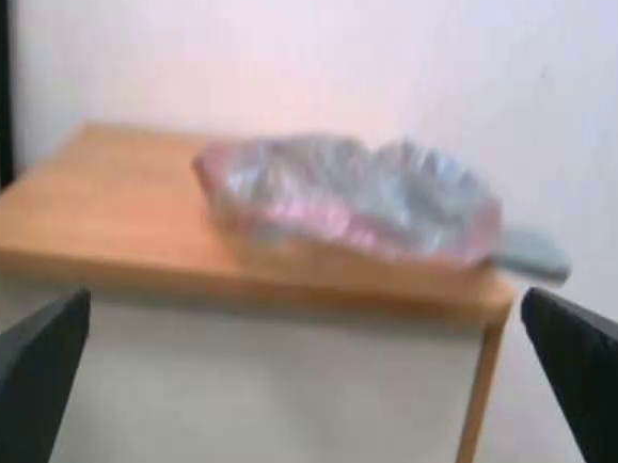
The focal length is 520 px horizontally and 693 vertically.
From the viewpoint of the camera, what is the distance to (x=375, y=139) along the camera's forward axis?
690 mm

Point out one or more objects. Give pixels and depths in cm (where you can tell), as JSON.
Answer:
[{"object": "bag", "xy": [354, 195]}, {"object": "table", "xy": [98, 208], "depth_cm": 40.3}]

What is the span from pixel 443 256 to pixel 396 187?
0.053 metres

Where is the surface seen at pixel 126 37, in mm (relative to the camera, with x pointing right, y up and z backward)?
(-220, 174, -621)

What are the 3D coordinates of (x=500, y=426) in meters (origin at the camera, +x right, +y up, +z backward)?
(0.296, -0.229, -0.827)

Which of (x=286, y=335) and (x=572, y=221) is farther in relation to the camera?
(x=572, y=221)

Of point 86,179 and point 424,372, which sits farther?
point 86,179

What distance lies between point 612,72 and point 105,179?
62.5 centimetres

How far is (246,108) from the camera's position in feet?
2.163

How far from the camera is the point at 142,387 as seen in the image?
0.368 metres

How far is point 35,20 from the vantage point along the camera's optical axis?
602mm

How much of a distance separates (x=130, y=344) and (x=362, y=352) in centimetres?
16.7

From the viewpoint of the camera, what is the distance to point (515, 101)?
70.0 cm

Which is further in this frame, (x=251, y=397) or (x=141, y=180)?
(x=141, y=180)

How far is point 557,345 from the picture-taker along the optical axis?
0.112 meters

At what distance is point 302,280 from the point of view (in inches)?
13.79

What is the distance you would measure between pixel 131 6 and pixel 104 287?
1.178 feet

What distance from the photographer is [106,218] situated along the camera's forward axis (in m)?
0.388
